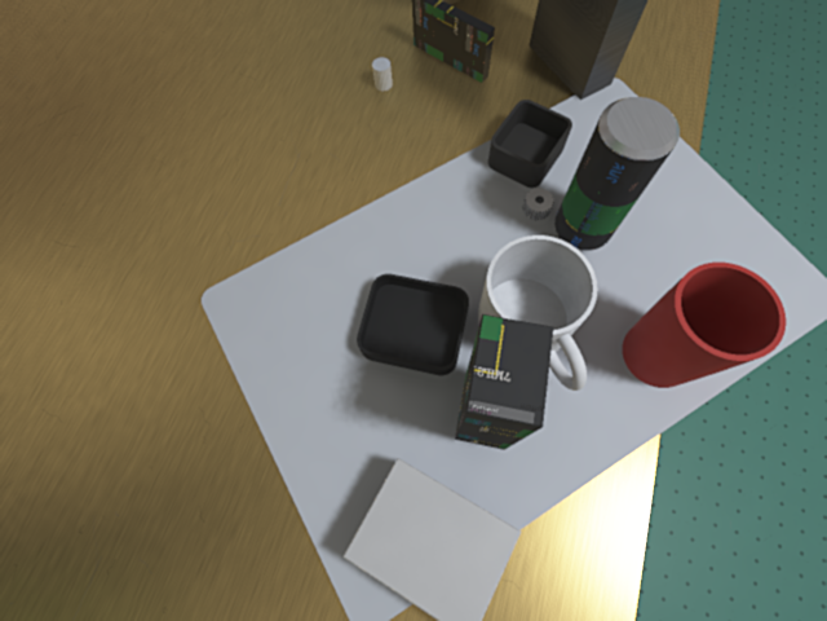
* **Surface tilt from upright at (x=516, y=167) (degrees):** 0
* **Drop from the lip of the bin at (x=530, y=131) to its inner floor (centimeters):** 3
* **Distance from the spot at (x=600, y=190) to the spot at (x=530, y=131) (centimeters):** 16
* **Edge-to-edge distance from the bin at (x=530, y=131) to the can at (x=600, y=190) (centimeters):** 3
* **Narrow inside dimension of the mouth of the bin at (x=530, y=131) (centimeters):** 5
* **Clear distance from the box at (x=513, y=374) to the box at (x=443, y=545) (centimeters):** 3
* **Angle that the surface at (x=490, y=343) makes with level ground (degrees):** 0
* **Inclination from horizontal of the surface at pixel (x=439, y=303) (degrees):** 0
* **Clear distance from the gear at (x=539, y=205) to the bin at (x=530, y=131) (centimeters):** 1
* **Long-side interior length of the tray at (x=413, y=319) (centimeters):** 8
